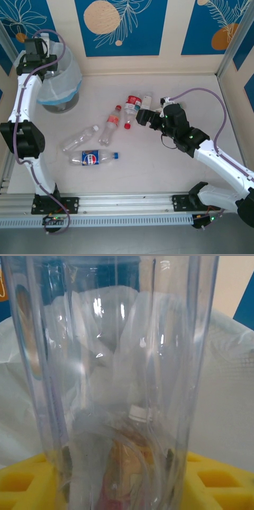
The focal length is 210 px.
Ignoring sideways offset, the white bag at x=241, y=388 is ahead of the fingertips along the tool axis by 65 millimetres.
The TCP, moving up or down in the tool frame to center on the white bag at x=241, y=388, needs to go 3 millimetres up.
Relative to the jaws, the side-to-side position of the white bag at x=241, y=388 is 90 millimetres to the right.
